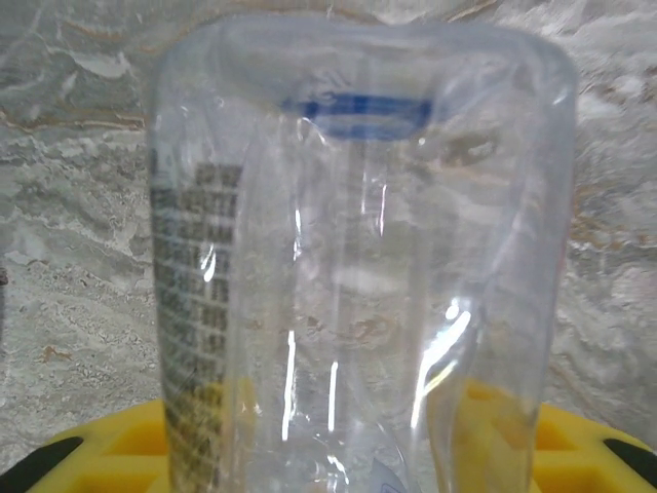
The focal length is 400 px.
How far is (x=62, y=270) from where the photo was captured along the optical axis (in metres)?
0.203

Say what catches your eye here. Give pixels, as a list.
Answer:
- clear plastic bottle (359,257)

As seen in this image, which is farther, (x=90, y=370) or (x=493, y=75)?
(x=493, y=75)

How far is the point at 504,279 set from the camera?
0.713 feet

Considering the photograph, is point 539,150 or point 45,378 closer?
point 45,378

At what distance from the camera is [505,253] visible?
0.713 feet

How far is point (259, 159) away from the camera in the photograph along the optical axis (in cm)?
21.3

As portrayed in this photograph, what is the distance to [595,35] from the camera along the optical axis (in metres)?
0.228

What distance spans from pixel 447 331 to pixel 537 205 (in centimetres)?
8.5

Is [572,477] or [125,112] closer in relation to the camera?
[572,477]

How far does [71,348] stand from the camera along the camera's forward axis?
201 millimetres

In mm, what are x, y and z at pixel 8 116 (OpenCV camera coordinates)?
(-169, -68, 208)

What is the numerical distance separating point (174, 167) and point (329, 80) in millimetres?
95

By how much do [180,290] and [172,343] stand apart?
27 millimetres

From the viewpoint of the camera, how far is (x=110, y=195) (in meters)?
0.207

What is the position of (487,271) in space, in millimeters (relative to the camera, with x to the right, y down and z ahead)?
(83, 13, 217)

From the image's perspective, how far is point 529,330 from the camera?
8.51 inches

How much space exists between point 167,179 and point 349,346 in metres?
0.128
